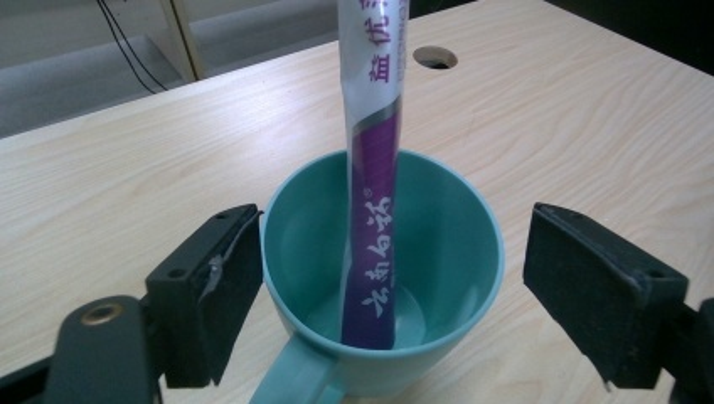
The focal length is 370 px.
> From the camera's point of view, which is nearer: point <31, 71> or point <251, 79>? Format: JSON
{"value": "point <251, 79>"}
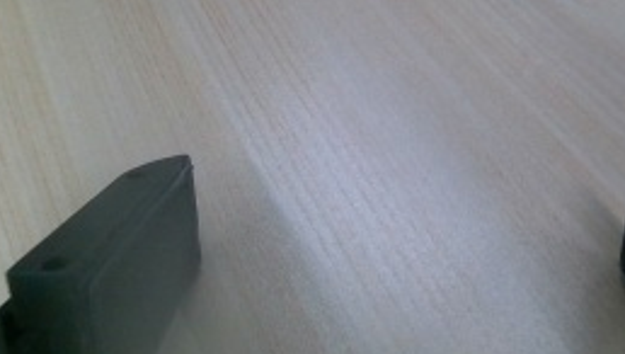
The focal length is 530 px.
> From the camera's point of view, which is nearer: point <534, 221> or point <61, 3>? Format: JSON
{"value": "point <534, 221>"}
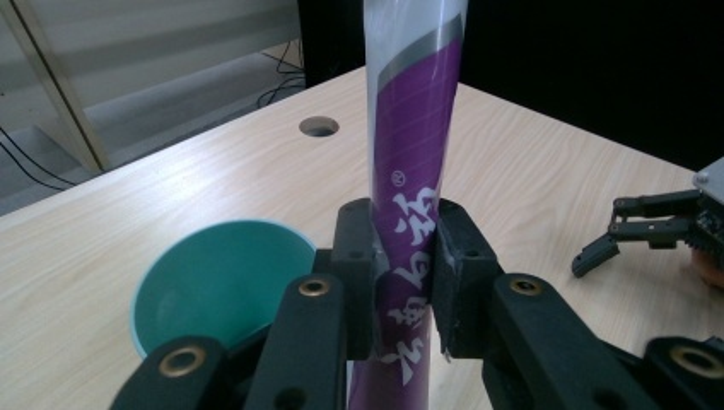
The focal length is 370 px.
> From the camera's point of view, which is nearer: point <496, 140> or point <50, 123>? Format: JSON
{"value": "point <496, 140>"}
